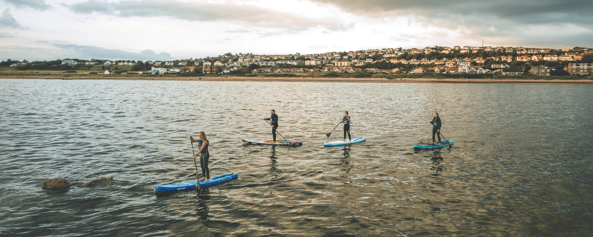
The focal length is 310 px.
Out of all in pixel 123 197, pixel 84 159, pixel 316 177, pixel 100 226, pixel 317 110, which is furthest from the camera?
pixel 317 110

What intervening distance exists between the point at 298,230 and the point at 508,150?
59.9 feet

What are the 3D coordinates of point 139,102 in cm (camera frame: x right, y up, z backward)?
(-2683, 273, -5219)

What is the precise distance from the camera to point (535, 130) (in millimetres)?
28828

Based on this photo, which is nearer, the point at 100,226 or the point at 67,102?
the point at 100,226

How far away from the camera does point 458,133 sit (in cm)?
2688

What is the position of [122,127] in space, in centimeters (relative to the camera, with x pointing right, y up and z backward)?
(-1611, -82, -2834)

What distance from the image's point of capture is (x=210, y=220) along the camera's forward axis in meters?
10.4

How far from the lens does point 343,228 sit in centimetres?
986

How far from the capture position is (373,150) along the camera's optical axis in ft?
67.2

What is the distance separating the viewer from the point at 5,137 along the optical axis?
23.5 metres

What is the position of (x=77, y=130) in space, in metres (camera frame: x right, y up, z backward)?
(-19.00, -1.05, -26.55)

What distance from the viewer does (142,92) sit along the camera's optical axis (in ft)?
250

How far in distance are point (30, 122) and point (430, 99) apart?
62039 mm

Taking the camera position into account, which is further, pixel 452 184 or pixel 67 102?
pixel 67 102

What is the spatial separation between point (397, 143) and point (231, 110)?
2598 cm

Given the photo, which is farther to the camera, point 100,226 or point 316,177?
point 316,177

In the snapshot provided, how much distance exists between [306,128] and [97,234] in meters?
20.4

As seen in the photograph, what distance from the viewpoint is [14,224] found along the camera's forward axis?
1006 cm

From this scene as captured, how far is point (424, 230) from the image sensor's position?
31.9 ft

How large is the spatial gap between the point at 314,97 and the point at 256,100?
13.7m

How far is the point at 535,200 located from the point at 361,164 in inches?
303

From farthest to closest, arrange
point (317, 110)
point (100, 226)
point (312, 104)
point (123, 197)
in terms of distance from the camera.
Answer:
point (312, 104), point (317, 110), point (123, 197), point (100, 226)
